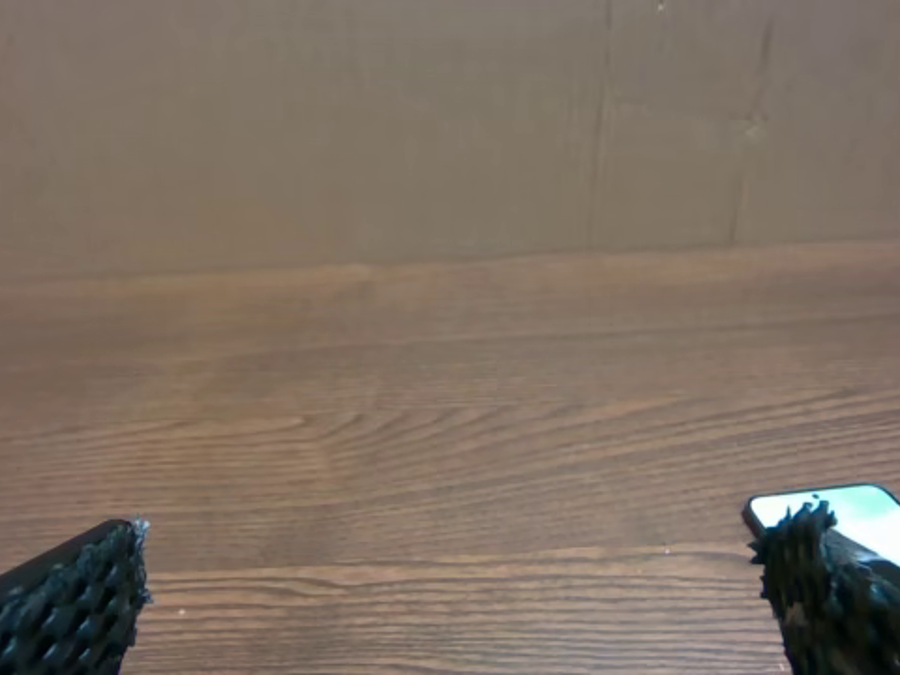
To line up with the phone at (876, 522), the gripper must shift right.
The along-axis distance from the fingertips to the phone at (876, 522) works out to 154 millimetres.
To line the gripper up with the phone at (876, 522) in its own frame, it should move 213 millimetres to the right and 136 millimetres down.
